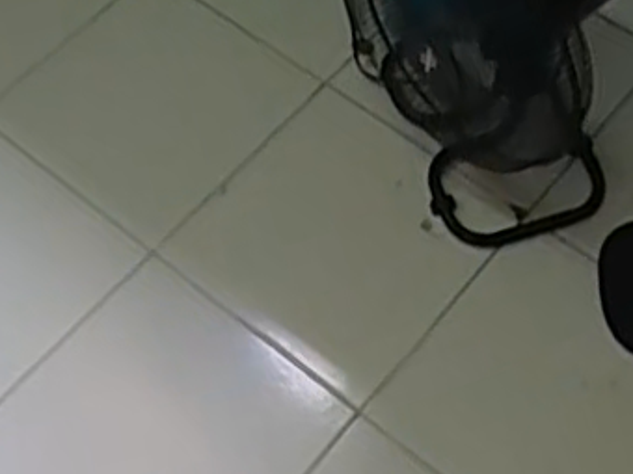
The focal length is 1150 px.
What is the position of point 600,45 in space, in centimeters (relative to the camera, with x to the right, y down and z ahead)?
(36.9, -24.9, 146.0)

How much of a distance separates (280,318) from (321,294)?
0.178 feet

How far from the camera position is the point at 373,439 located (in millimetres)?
1203

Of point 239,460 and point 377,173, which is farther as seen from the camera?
point 377,173

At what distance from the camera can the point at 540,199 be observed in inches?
51.83

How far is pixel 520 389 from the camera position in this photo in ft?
4.022

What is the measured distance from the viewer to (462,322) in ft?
4.190

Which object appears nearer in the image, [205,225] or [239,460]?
[239,460]

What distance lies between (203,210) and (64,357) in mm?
227

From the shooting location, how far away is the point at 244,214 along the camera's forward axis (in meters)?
1.345

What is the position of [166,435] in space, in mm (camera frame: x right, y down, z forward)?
(-158, 210, 1236)

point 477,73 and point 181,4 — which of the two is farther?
point 181,4

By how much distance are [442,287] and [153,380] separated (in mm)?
336

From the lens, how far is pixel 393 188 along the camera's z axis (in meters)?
1.358

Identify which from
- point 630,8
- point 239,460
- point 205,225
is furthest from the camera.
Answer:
point 630,8

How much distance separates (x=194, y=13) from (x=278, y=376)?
58.1cm

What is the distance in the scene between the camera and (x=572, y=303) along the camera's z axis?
126.0cm

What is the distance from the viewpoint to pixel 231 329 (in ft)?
4.265

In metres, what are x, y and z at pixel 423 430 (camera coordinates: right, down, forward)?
(0.112, 0.202, 1.207)

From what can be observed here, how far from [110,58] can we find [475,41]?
0.596 metres

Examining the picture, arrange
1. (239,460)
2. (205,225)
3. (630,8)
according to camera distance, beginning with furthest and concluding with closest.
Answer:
(630,8), (205,225), (239,460)

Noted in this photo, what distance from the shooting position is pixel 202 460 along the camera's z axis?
1.218 meters

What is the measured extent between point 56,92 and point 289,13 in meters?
0.375
